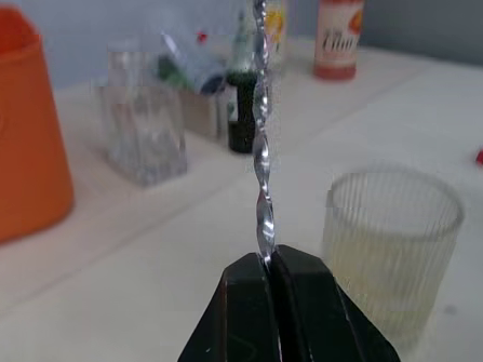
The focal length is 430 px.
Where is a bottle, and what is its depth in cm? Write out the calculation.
Pixel: (340, 13)
Edge pixels: (319, 20), (361, 24)
Span in pixels = √((361 − 319)² + (24 − 20)²) = 42 px
Physical span ≈ 6.1 cm
Depth = focal length × physical span / span in pixels = 430 × 6.1 / 42 = 62.5 cm
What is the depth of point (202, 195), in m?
0.417
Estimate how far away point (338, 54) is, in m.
0.608
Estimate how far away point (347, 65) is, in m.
0.618
